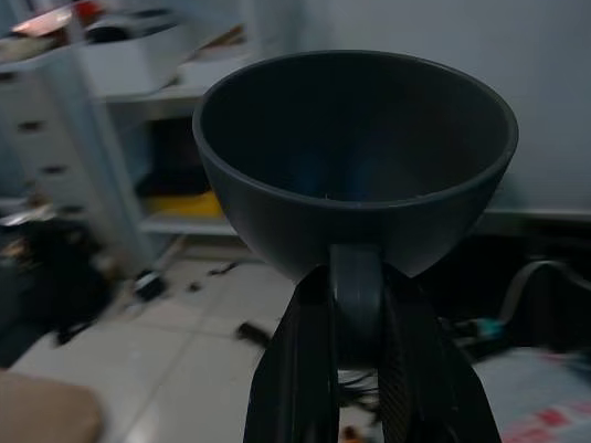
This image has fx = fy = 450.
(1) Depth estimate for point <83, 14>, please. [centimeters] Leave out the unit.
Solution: 117.6
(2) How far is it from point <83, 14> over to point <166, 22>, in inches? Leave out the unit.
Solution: 8.6
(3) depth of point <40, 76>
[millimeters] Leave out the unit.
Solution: 1088
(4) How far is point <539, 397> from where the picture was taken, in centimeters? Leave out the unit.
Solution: 69.0
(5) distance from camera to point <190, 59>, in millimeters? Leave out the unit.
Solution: 1122
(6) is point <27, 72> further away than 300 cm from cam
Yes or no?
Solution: no
